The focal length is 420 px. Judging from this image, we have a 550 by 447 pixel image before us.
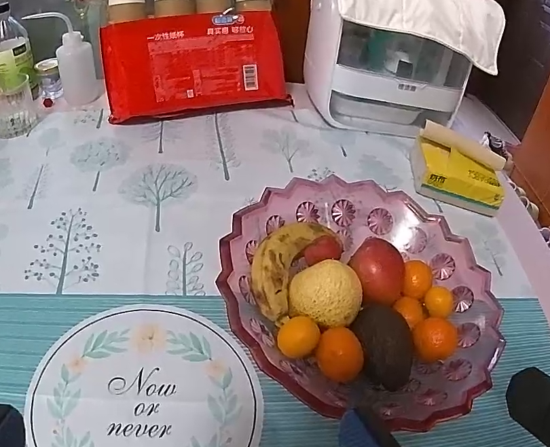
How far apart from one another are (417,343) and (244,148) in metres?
0.365

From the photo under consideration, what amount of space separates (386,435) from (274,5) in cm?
67.8

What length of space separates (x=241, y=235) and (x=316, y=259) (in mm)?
71

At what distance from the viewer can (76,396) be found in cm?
29.9

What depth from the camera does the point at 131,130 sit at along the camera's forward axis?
0.597 m

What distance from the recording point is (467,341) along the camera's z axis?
1.172 ft

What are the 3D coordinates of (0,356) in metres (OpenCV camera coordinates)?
(-0.249, 0.118, 0.307)

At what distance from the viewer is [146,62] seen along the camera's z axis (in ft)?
1.834

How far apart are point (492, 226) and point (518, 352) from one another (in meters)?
0.212

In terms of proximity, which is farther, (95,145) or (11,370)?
(95,145)

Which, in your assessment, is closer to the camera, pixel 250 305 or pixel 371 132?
pixel 250 305

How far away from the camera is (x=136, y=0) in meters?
0.531

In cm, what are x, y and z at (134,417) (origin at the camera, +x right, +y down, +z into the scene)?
(-11.1, 15.6, 29.7)

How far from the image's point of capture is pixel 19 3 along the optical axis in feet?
1.994

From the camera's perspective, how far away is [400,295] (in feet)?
1.267

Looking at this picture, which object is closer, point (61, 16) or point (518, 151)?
point (61, 16)

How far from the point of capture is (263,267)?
352 millimetres
